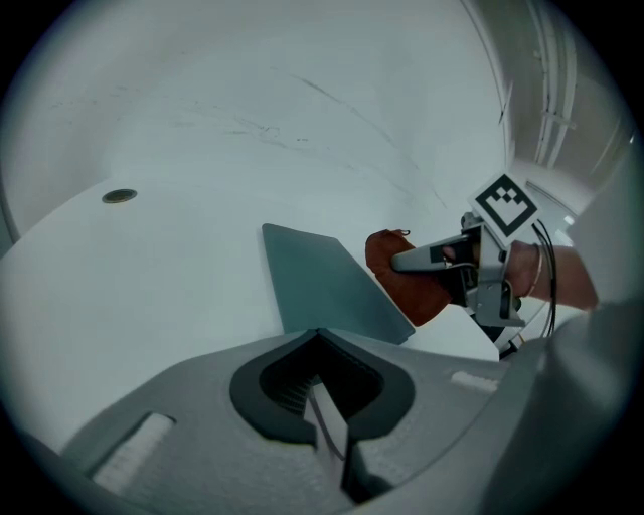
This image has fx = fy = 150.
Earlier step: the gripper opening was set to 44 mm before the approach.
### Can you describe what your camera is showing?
A hand-held gripper with a black-and-white square marker on it is holding a reddish-brown pouch-like item beside a flat teal rectangular object on a white surface.

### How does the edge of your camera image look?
Dark and rounded, like a fisheye view

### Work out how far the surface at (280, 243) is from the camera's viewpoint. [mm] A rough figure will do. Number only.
212

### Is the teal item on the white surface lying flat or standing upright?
Lying flat

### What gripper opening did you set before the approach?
The gripper opening was set to 44 mm.

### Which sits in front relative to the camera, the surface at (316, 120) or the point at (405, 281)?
point at (405, 281)

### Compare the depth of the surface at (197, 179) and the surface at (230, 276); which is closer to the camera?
surface at (230, 276)

